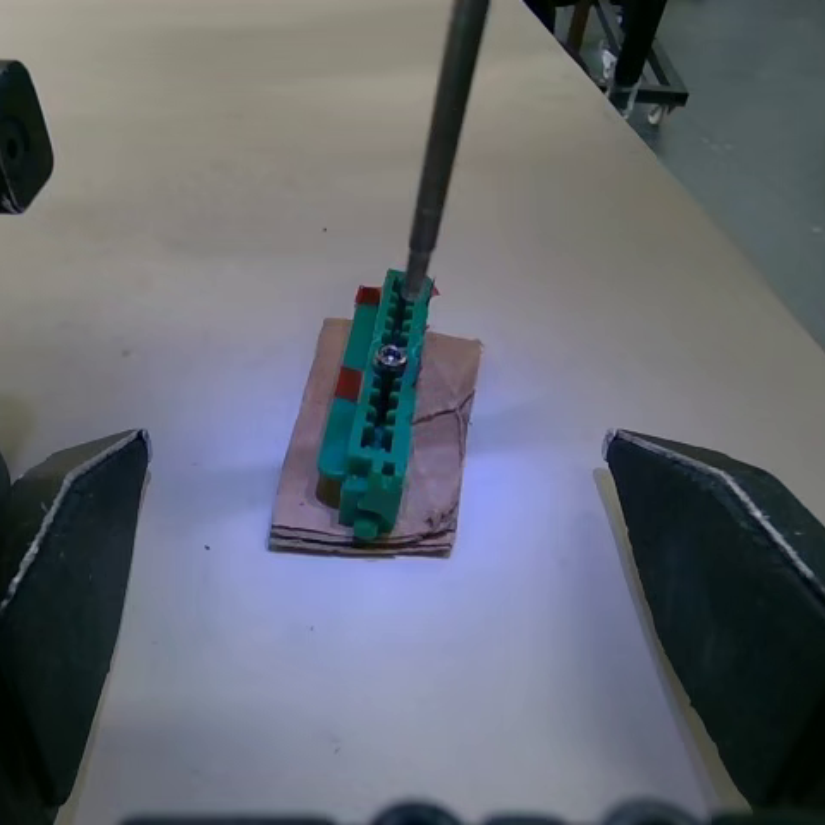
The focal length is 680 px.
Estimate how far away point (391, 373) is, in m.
0.094
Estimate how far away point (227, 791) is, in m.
0.078
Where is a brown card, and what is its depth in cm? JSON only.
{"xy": [305, 525], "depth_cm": 9.6}
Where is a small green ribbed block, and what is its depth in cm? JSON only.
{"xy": [366, 437], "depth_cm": 9.1}
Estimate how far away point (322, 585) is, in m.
0.096
